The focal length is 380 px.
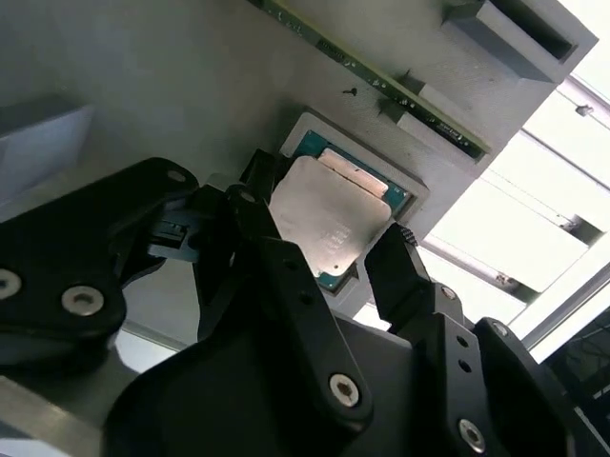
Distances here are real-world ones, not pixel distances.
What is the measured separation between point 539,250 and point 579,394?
4.070 ft

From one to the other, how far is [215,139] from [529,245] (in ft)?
0.489

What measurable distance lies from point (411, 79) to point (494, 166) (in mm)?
55

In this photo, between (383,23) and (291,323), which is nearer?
(291,323)

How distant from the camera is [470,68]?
13.4 centimetres

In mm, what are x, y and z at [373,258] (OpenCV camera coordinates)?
(28, 13, 153)

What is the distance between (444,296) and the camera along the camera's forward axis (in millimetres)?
119

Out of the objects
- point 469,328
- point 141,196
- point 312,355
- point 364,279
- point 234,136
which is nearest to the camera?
point 312,355

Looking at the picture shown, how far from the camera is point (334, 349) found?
0.235ft

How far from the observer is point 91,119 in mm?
143

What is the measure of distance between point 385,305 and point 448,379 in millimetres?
56

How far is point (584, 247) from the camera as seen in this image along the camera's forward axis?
0.176 meters

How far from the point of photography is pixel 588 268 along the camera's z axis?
18.1cm

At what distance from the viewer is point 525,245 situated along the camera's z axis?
0.575ft

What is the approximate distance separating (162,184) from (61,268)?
41mm

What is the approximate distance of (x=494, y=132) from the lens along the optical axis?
14.4cm

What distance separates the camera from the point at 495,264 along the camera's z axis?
0.181 meters

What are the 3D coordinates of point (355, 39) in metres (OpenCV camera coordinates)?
(0.018, -0.065, 0.130)

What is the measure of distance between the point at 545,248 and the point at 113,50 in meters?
0.200

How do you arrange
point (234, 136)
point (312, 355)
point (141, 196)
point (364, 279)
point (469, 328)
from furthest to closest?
point (364, 279) → point (234, 136) → point (469, 328) → point (141, 196) → point (312, 355)

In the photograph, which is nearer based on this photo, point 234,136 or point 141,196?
point 141,196

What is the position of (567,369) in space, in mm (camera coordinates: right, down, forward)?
(821, 449, 1160)

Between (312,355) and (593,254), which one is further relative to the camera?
(593,254)
